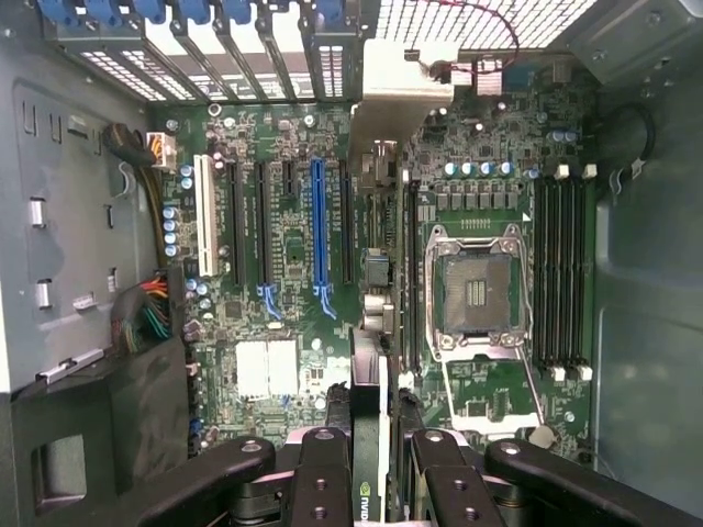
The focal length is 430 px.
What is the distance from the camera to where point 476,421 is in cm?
28.7

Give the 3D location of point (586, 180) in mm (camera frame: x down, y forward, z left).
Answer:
(-64, 311, -170)

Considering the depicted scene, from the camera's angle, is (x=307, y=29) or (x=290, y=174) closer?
(x=307, y=29)

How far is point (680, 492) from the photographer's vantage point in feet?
0.799

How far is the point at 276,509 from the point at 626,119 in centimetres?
31.3

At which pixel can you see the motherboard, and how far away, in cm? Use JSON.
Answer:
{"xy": [287, 220], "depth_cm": 31.9}

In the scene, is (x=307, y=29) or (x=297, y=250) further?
(x=297, y=250)

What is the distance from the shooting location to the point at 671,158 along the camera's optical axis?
0.811 ft

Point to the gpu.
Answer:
[365,483]

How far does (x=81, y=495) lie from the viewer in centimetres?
20.1

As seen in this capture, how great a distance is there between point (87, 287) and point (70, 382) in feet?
0.188

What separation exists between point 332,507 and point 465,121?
0.295 metres

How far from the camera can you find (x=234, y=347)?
1.070ft

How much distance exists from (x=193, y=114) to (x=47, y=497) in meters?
0.248

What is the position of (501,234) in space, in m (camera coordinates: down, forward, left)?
(-0.026, 0.323, -0.113)

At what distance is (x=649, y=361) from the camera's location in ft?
0.888

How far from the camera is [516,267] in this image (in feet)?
1.063

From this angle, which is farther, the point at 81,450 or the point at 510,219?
the point at 510,219

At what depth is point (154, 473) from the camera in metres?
0.257
